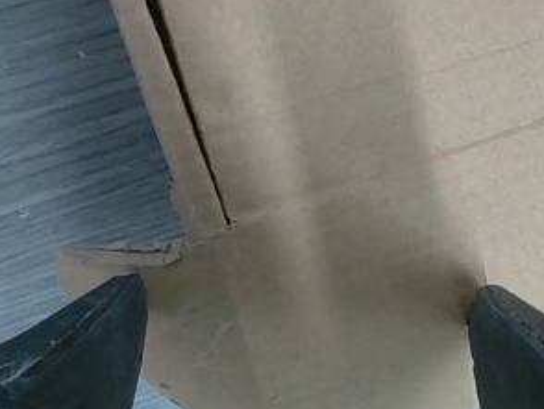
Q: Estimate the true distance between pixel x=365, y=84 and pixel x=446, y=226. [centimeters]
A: Straight line: 3.3 centimeters.
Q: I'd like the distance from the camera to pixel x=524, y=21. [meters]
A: That's 0.139 meters.
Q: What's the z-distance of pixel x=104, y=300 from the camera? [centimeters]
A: Around 12.9 centimeters.
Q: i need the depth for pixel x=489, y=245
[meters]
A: That's 0.146 meters.
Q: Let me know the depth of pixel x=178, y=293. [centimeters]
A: Approximately 14.3 centimeters.
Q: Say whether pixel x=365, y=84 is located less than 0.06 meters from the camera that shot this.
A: No.
